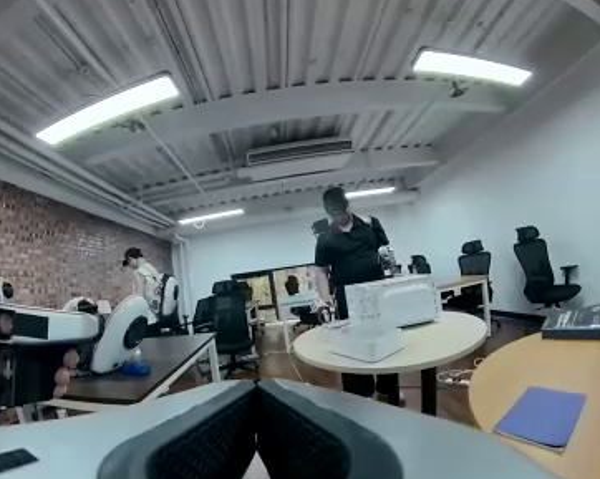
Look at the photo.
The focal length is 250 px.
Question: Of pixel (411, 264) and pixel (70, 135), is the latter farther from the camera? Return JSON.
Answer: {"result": false}

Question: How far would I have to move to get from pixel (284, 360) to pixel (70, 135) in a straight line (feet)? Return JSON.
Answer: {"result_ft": 11.2}

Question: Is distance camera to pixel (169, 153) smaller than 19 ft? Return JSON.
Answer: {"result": true}

